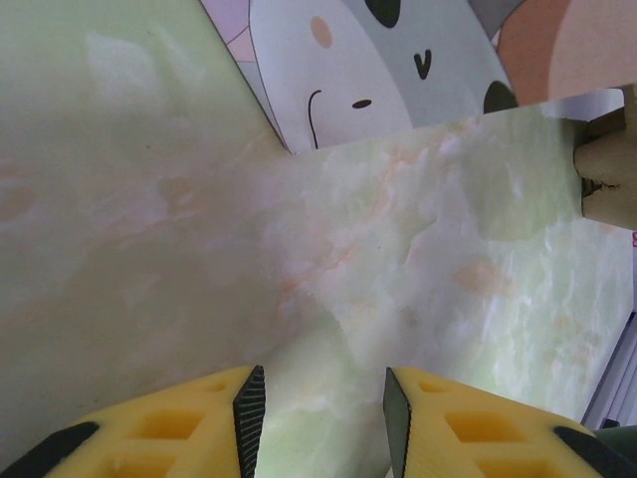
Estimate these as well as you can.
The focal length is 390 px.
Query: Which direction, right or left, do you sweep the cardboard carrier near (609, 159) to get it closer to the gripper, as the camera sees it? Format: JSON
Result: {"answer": "left"}
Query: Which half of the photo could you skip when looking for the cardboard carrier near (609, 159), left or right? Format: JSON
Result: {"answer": "left"}
